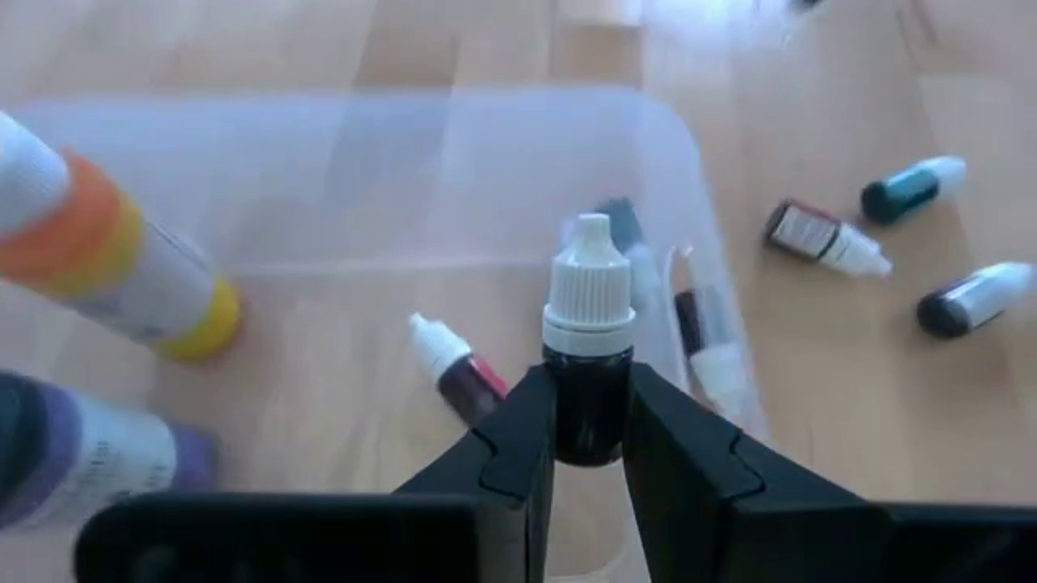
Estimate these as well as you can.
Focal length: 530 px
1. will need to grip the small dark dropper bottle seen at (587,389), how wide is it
1.6 centimeters
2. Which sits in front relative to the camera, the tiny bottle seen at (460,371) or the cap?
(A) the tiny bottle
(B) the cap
(B)
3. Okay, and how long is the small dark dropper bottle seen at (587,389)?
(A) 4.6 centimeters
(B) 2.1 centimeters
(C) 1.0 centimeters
(A)
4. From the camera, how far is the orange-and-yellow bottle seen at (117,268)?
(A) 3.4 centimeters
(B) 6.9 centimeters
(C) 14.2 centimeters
(C)
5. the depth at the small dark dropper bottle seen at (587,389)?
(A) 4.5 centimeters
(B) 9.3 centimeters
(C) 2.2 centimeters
(B)
